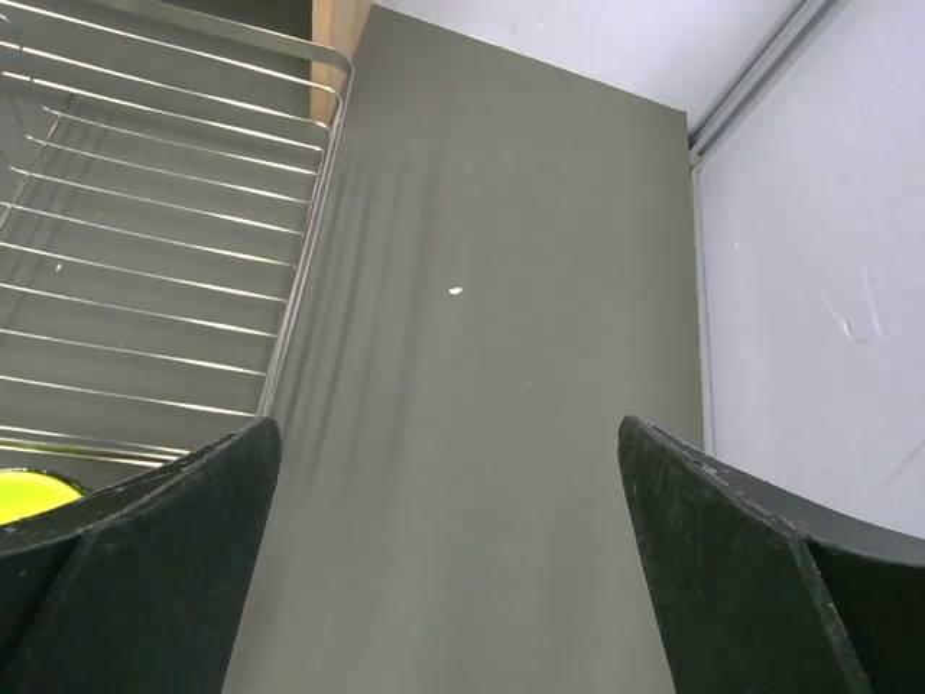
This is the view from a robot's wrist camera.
The approach depth from the fingertips to the rack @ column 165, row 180 is about 31 cm.
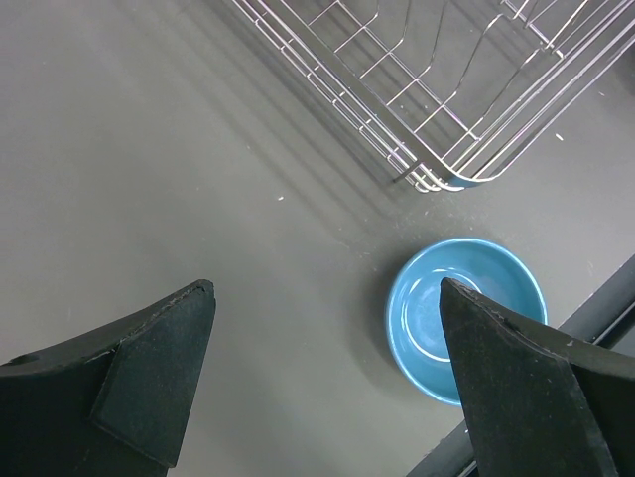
The approach depth from the fingertips to the rack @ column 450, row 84 is about 24 cm.
